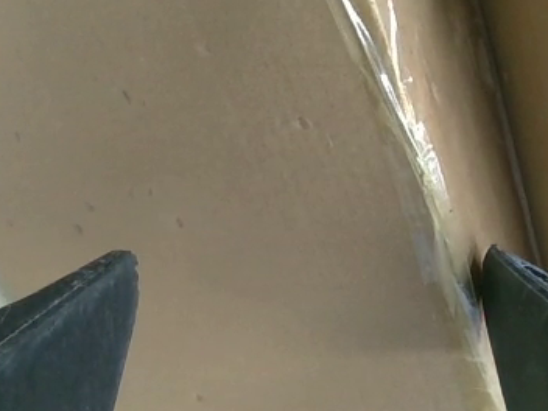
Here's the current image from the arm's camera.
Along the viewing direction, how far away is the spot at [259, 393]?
approximately 19.0 cm

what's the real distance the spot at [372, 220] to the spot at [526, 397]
approximately 4.6 cm

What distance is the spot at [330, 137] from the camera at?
approximately 12.6 cm

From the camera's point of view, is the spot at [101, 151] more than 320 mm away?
no

